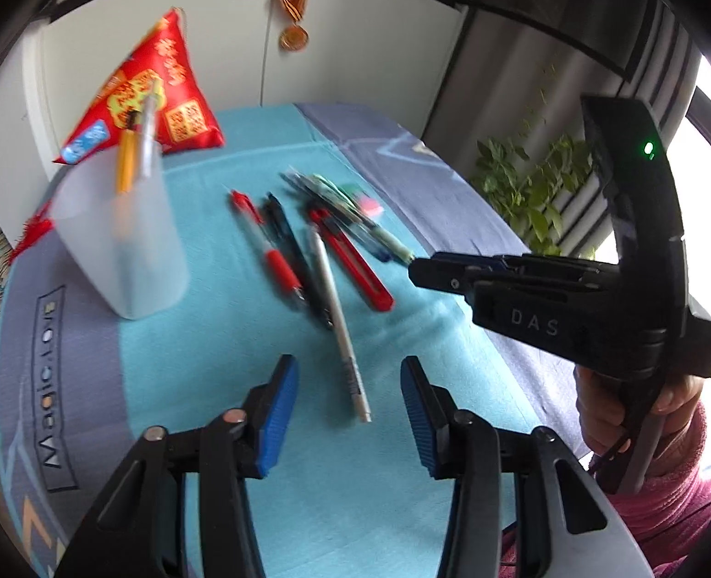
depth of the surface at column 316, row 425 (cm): 14.1
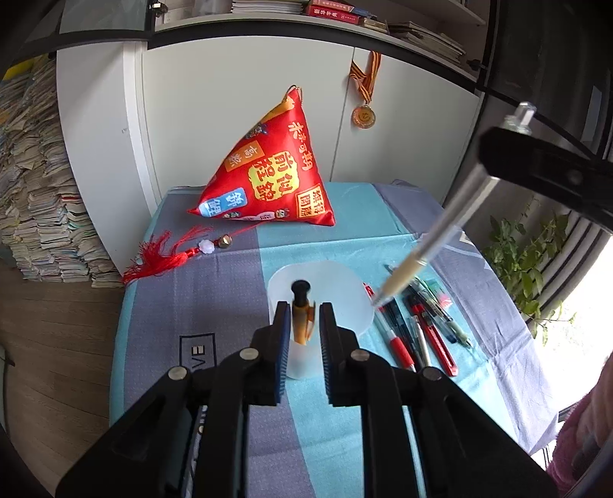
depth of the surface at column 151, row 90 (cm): 37.3
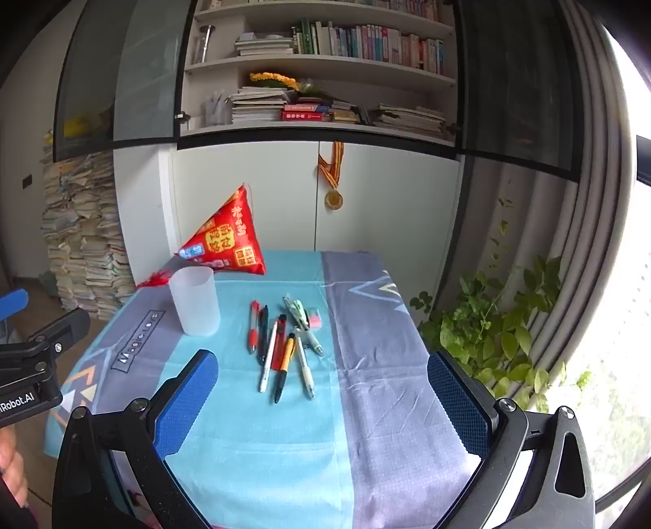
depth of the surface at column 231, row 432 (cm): 23.3
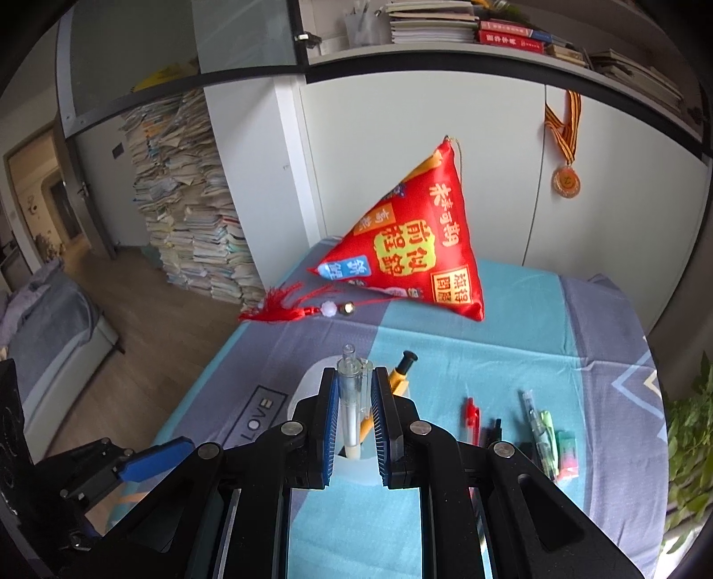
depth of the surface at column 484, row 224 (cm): 55.0
